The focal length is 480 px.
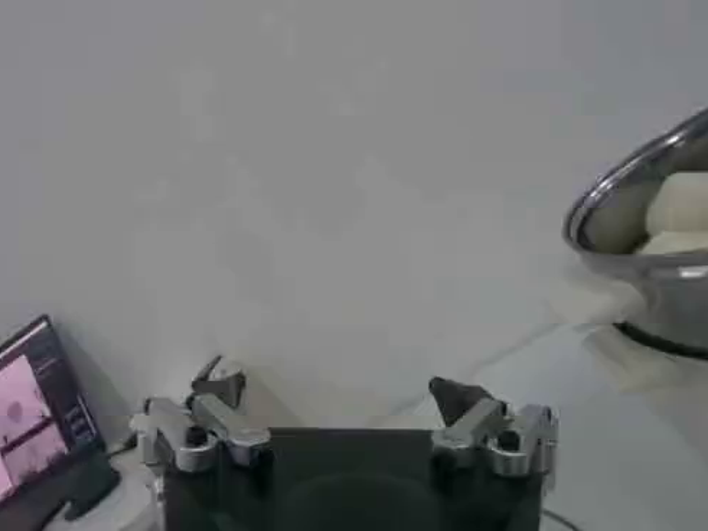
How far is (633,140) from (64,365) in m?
0.92

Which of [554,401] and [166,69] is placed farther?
[166,69]

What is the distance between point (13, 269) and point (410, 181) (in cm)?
70.5

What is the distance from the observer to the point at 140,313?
0.79 metres

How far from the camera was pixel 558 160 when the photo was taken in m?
0.67

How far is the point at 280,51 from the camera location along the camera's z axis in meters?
0.67

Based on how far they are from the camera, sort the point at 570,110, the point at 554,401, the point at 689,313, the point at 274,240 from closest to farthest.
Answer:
the point at 689,313, the point at 554,401, the point at 570,110, the point at 274,240

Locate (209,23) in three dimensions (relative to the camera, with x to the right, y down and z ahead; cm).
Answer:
(-20.8, -34.8, 66.8)

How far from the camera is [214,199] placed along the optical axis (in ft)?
2.40

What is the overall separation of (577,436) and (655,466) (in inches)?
3.37

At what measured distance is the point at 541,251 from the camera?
699mm

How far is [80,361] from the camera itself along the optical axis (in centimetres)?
81.8

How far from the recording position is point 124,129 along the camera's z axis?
720mm

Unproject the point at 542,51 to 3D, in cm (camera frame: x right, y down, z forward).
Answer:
(24.3, -27.7, 63.4)

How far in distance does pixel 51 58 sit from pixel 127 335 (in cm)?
46.4

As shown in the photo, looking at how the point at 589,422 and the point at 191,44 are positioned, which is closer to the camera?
the point at 589,422

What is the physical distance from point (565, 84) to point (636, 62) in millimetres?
84

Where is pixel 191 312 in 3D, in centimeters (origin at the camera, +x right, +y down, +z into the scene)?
(-27.3, 7.9, 77.7)

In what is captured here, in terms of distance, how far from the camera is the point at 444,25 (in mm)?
635

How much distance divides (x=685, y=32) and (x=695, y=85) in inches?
2.59

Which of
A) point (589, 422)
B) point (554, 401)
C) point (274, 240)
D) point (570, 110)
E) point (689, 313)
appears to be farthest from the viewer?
point (274, 240)

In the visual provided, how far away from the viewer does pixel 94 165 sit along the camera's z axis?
739 mm

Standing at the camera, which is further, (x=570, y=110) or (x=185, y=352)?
(x=185, y=352)
